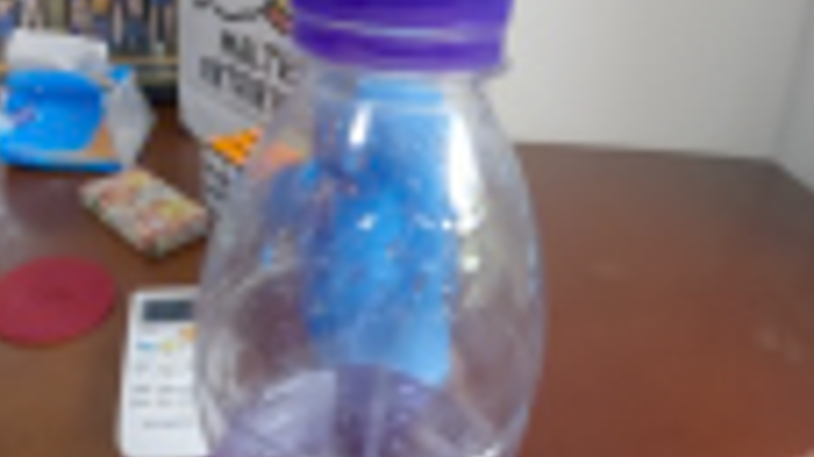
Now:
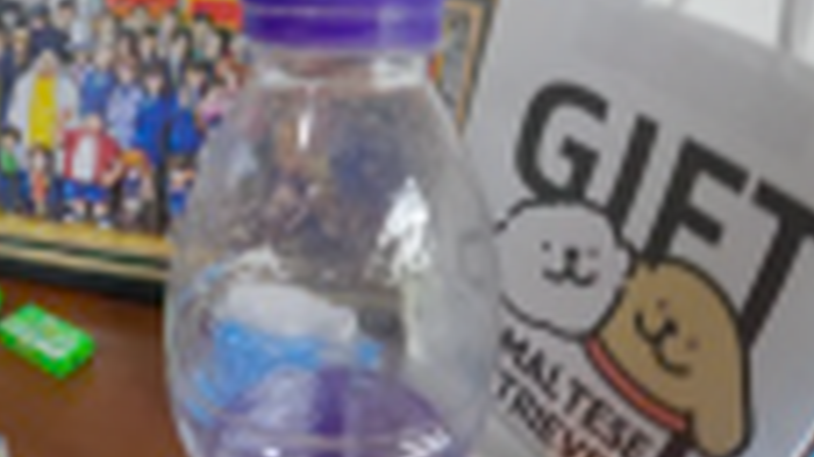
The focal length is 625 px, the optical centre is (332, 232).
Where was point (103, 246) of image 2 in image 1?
out of view
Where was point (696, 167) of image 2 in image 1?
out of view
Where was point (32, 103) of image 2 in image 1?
out of view
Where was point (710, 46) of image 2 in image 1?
out of view
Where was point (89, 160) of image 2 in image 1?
out of view
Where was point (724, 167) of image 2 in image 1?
out of view
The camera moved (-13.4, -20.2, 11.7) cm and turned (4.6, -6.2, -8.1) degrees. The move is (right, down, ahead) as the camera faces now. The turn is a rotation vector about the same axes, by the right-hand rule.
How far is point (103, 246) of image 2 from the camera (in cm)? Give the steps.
Match in image 1: out of view, so can't triangulate
Depth ≈ 56.7 cm
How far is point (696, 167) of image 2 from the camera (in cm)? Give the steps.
Match in image 1: out of view, so can't triangulate
Depth ≈ 28.6 cm
